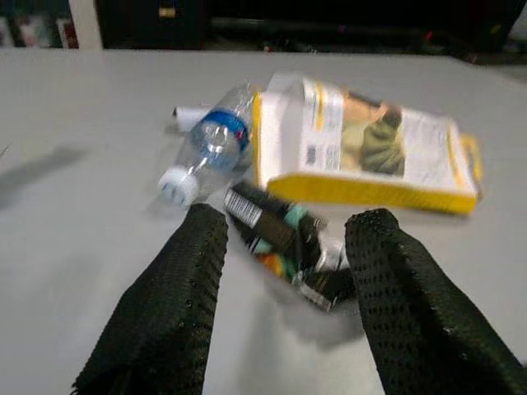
Q1. To grasp the packet located at column 332, row 146, what opening width is needed? No need to be exact.
A1. I'd say 85 mm.

Q2. How far back from the lens is the packet located at column 332, row 146? No need to be exact.
A2. I'd say 259 mm.

